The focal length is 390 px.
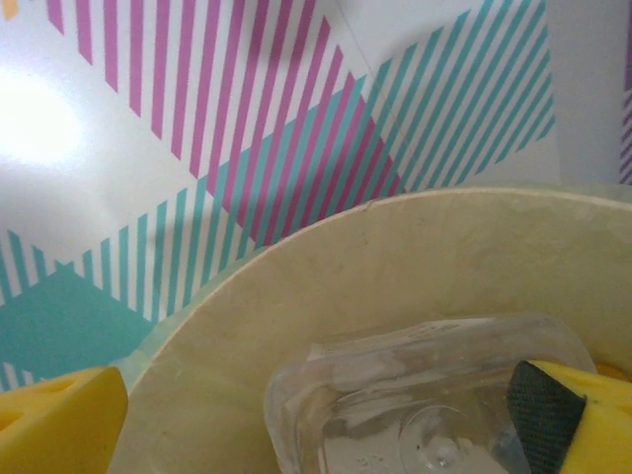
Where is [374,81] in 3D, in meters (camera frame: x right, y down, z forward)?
(0.029, -0.071, 0.176)

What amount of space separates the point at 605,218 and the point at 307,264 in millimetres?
111

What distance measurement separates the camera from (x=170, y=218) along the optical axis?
198 millimetres

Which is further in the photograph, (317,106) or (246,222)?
(246,222)

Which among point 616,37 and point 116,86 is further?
point 616,37

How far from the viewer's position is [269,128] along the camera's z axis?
180 mm

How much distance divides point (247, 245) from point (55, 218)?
9.4cm

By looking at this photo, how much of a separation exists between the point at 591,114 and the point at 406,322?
155 mm

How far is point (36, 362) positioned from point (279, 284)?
182mm

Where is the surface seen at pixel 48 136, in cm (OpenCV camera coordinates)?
(-11.0, -4.3, 16.1)

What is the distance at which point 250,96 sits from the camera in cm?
16.9

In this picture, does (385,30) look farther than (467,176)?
No

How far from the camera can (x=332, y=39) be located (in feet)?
0.529

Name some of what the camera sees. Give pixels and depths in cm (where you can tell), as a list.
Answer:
- clear bottle [425,390]
- bin [326,286]: 18.4 cm

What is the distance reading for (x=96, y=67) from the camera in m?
0.149

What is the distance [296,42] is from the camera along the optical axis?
0.159m

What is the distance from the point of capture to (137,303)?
0.229m

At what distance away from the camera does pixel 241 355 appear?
184 millimetres
